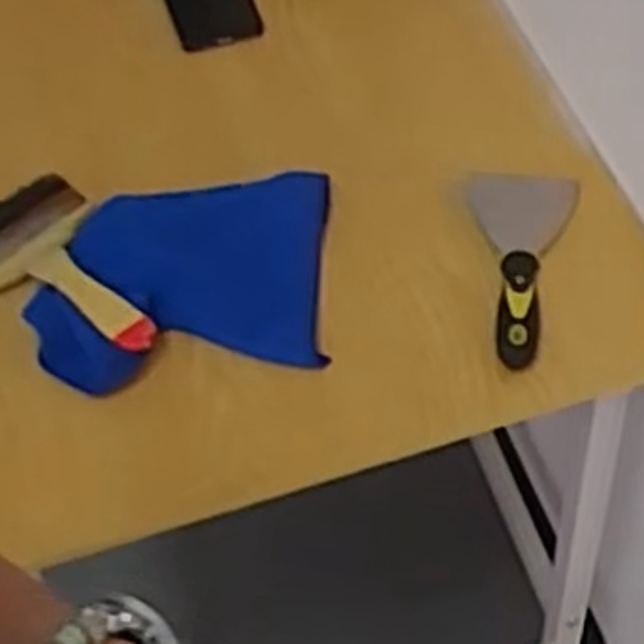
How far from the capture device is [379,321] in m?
0.963

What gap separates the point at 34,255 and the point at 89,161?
111mm

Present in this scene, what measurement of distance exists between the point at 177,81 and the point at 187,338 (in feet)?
0.994

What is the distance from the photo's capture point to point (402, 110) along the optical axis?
44.06 inches

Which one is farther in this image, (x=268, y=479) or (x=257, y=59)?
(x=257, y=59)

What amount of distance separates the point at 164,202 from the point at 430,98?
0.257 metres

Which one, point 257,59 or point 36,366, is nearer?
point 36,366

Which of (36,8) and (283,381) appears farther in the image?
(36,8)

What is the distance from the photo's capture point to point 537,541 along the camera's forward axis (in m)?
1.408

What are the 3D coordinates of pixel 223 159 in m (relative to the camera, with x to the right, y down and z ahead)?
(-0.084, -0.139, 1.090)

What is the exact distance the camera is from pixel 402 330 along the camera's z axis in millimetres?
953

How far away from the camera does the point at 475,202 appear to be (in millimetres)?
1018

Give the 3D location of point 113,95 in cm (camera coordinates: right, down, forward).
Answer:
(-18.5, -20.3, 114.6)

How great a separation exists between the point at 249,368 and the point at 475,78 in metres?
0.368

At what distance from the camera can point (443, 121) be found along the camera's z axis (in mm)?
1099

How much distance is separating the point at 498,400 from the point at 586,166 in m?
0.242

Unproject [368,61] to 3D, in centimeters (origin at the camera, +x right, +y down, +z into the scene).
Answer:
(4.3, -24.4, 118.0)

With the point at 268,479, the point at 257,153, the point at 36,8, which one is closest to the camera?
the point at 268,479

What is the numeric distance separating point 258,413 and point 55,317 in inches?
6.73

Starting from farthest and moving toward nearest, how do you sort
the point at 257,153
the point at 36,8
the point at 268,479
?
the point at 36,8
the point at 257,153
the point at 268,479

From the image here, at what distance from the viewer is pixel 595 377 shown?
0.934m

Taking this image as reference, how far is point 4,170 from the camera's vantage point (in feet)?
3.574

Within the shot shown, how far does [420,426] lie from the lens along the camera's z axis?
922 mm
